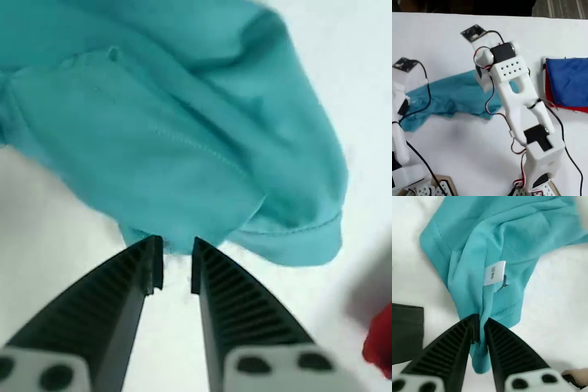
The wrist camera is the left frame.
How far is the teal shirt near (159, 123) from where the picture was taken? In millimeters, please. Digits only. 206
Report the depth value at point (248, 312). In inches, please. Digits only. 3.7
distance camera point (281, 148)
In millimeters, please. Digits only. 212
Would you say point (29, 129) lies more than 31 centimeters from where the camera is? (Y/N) N.
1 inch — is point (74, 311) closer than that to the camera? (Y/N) N.
